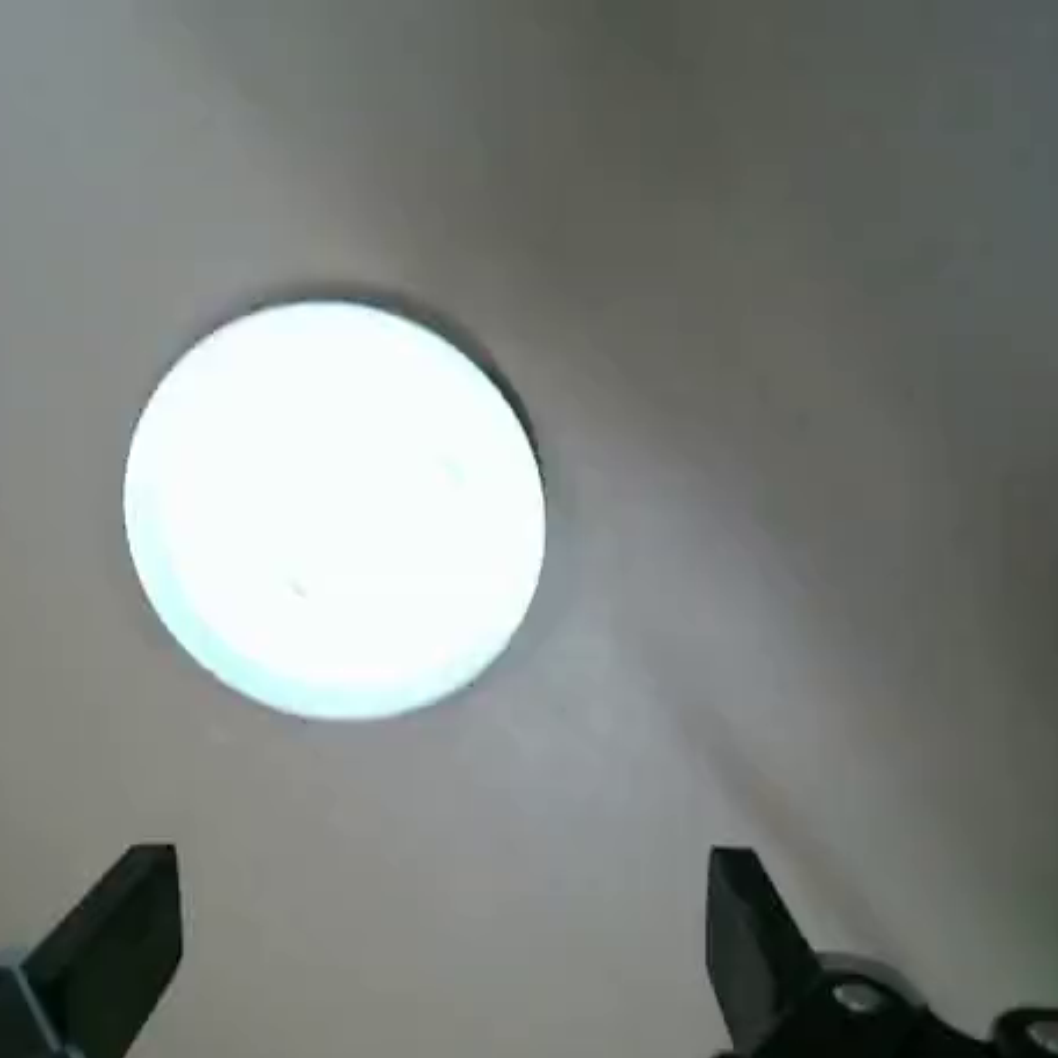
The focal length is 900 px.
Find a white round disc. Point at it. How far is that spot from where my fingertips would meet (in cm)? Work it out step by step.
Where the fingertips would meet: pixel (448, 861), depth ≈ 15.6 cm
White round disc: pixel (335, 486), depth ≈ 40.3 cm
Ahead = object depth − fingertip depth = 40.3 − 15.6 = 24.7 cm
Right of the fingertips ≈ -6.4 cm
Down from the fingertips ≈ -8.8 cm
Distance = √(ahead² + right² + down²) = √(24.7² + (-6.4)² + (-8.8)²) = 27.0 cm
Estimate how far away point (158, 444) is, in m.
0.393
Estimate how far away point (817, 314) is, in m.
0.378
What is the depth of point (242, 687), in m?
0.422
